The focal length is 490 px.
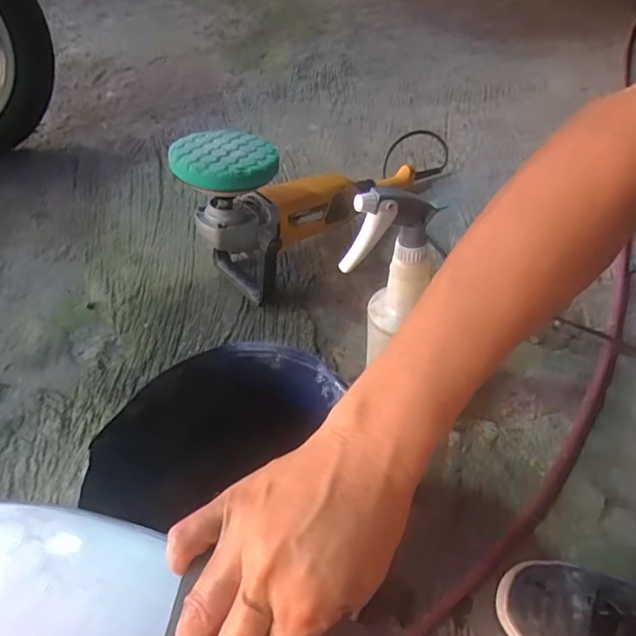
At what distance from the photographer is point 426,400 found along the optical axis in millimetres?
259

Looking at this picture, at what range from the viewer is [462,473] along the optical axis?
22.62 inches

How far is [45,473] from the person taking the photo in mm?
605

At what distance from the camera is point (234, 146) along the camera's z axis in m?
0.621

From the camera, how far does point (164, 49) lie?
1.437 m

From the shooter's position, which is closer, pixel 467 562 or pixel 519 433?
pixel 467 562

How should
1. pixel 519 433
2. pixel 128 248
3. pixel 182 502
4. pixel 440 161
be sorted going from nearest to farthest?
pixel 182 502
pixel 519 433
pixel 128 248
pixel 440 161

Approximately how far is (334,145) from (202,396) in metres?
0.768

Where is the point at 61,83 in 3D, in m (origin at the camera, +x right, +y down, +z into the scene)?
(-0.688, -0.627, 1.306)

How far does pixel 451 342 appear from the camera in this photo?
26.6 centimetres

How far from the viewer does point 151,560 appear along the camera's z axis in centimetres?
29.6

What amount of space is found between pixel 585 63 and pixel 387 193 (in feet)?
3.897

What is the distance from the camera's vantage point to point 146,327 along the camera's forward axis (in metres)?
0.746

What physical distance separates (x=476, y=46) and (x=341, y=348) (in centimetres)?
107.5

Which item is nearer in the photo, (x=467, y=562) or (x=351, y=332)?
(x=467, y=562)

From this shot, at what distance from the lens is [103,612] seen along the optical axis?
286 mm

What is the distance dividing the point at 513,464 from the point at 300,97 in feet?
3.214

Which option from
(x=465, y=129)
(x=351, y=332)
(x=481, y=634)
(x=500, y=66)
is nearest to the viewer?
(x=481, y=634)

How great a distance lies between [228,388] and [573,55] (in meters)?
1.364

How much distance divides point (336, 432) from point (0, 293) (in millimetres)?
769

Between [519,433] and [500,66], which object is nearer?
[519,433]

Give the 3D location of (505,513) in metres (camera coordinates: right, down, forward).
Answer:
(0.210, 0.220, 0.547)

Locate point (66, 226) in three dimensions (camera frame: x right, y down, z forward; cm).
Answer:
(-47.0, -17.1, 91.2)
